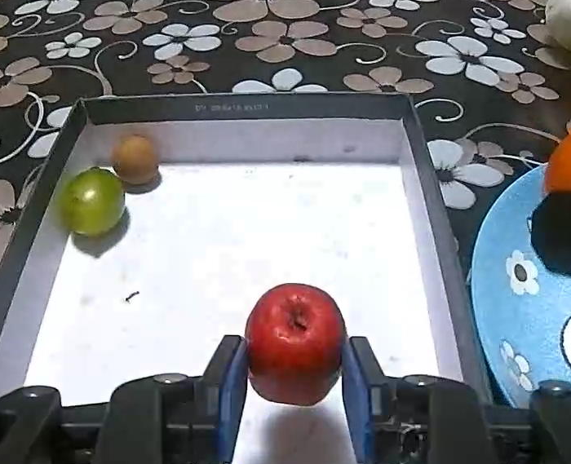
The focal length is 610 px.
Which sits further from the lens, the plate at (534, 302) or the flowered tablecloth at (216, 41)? The flowered tablecloth
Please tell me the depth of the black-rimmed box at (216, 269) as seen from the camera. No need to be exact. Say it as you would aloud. Twenty-seven centimetres
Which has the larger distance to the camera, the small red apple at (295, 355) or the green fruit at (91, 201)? The green fruit
